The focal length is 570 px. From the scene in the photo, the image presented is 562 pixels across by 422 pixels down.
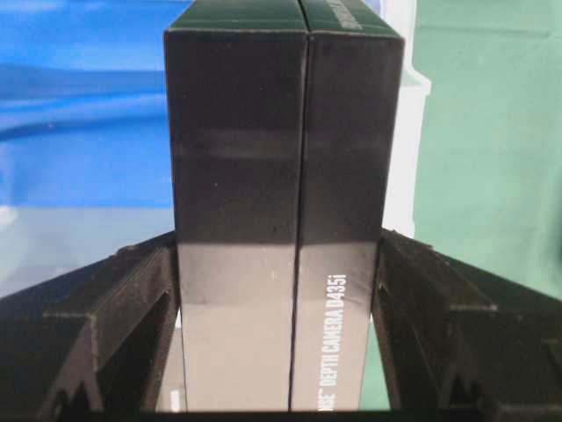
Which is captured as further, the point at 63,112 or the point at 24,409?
the point at 63,112

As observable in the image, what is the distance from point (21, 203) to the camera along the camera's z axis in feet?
1.456

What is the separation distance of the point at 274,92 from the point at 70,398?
70 mm

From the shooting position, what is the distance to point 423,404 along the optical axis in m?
0.114

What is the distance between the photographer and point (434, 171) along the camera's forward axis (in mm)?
454

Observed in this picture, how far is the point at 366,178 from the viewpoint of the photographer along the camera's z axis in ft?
0.437

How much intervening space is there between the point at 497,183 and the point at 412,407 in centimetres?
37.9

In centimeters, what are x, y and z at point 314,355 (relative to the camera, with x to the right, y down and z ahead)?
(1.0, 3.8, 15.8)

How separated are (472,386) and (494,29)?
394 millimetres

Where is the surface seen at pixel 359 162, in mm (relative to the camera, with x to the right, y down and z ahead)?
(19, -13, 131)

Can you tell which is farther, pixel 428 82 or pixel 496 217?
pixel 496 217

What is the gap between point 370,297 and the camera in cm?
14.8

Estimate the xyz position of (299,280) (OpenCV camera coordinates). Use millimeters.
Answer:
(5, 16, 146)

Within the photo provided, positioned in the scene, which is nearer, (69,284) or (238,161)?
(69,284)

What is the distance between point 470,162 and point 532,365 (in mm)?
396

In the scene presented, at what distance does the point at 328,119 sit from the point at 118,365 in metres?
0.069

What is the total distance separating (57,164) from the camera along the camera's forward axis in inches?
16.89

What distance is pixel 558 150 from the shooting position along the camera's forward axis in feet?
1.472

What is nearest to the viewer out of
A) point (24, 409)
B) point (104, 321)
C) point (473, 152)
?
point (24, 409)

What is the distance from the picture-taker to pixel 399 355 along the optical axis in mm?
124

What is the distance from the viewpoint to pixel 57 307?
97 millimetres

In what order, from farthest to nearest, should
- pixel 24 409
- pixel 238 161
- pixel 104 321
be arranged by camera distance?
pixel 238 161
pixel 104 321
pixel 24 409

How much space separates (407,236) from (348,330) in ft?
0.522
